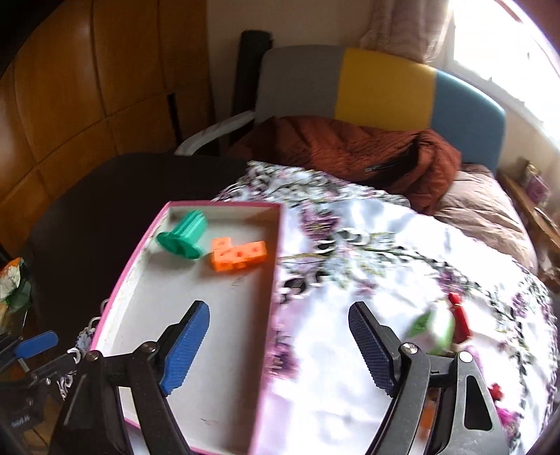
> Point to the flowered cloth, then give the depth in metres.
(367, 251), 0.277m
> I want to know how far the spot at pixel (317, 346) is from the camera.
0.193m
